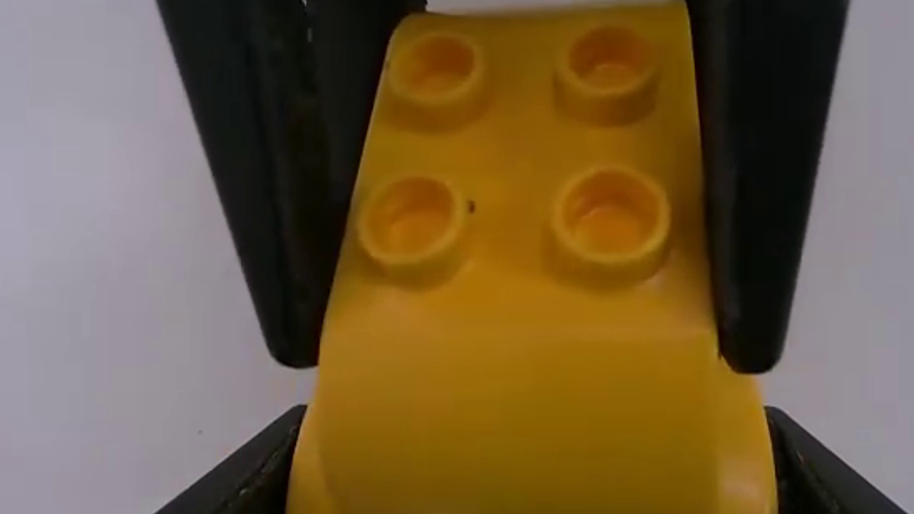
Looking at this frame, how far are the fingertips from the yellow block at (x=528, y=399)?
4.4 cm
